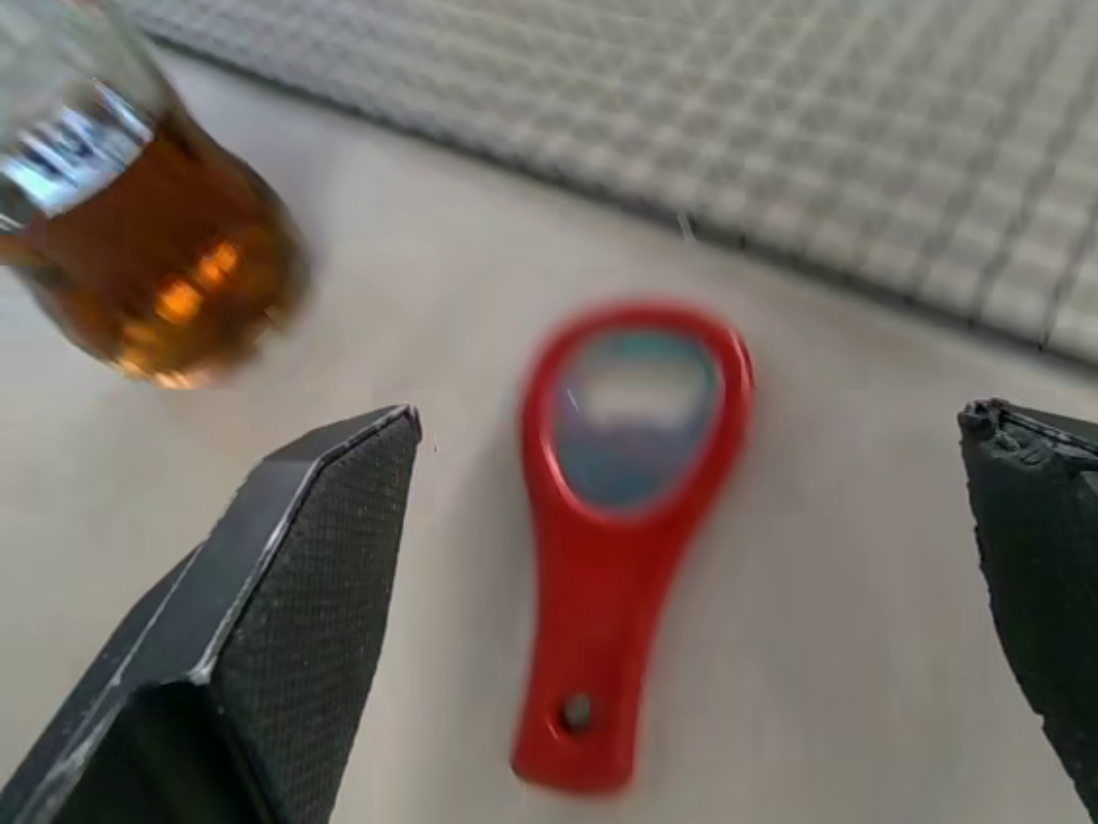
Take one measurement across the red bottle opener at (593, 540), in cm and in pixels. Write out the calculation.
Physical span ~ 9.0 cm
Edge pixels: (516, 774), (672, 305)
Span in the image = sqrt((672 - 516)**2 + (774 - 305)**2) = 494 px
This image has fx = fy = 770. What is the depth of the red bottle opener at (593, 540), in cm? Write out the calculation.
Distance from the camera = focal length * physical span / span in the image = 770 * 9.0 / 494 = 14.0 cm
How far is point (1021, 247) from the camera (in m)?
0.154
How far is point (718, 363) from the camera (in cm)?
15.0
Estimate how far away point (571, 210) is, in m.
0.184
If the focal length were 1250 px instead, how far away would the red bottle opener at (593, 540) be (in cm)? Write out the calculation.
Distance from the camera = focal length * physical span / span in the image = 1250 * 9.0 / 494 = 22.8 cm
